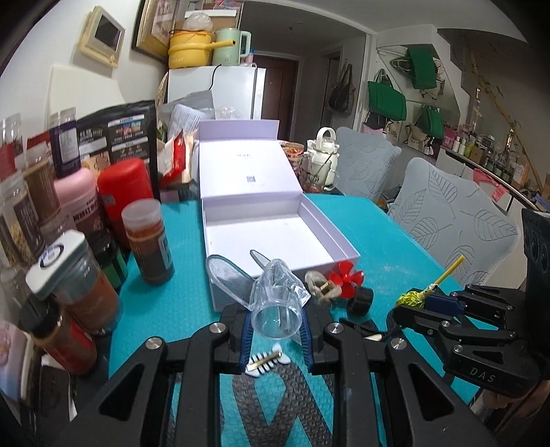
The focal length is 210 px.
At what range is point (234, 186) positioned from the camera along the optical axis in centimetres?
43.2

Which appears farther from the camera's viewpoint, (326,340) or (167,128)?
(167,128)

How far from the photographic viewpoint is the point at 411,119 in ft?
5.867

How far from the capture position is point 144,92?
66.1 cm

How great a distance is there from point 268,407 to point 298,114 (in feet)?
13.198

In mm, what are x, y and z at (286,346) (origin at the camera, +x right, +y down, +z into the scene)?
(16, 140, 233)

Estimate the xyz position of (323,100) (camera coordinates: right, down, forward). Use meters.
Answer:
(0.760, -1.993, 2.674)

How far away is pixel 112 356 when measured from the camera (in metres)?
0.173

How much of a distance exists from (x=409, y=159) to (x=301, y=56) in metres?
2.696

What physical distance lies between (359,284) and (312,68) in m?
3.781

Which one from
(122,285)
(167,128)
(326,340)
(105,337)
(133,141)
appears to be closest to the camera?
(326,340)

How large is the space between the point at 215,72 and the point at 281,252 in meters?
0.993

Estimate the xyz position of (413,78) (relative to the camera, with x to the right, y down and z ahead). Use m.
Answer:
(1.484, -1.636, 1.401)

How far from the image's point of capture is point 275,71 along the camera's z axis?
3.024 meters

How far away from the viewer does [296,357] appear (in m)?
0.221

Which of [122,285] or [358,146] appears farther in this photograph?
[358,146]

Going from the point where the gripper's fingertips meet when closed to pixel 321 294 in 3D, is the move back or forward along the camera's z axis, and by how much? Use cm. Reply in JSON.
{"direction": "forward", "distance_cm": 11.4}

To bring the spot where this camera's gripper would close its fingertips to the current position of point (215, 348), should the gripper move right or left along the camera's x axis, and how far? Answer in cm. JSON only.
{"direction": "left", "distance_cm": 2.2}

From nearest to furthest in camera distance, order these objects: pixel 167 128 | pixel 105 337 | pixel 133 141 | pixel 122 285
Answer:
pixel 105 337
pixel 122 285
pixel 133 141
pixel 167 128

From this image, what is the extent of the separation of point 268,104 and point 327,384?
4088 millimetres

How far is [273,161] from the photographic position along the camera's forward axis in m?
0.503

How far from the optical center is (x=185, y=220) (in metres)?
0.425

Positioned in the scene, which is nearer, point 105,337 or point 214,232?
point 105,337

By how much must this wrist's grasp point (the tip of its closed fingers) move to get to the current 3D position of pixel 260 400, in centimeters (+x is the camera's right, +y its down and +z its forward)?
(-1.4, 14.3, 4.2)

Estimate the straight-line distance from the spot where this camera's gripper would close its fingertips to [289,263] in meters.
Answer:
0.230

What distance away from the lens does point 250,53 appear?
2.916ft

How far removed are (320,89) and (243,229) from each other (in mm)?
3278
